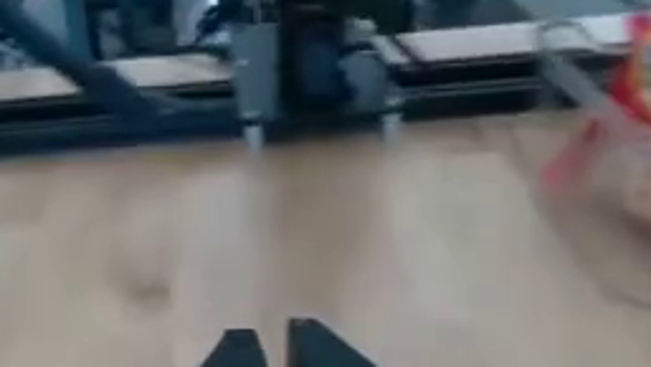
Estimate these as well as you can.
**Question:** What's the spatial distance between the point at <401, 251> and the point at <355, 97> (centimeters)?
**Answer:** ~18 centimeters

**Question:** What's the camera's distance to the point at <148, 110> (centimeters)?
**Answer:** ~64 centimeters

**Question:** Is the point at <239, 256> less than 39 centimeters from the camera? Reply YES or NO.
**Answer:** NO

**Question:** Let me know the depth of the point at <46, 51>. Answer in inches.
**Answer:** ~24 inches

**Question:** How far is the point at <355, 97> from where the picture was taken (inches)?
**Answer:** ~26 inches

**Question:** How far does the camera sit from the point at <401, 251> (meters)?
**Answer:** ~0.52 meters

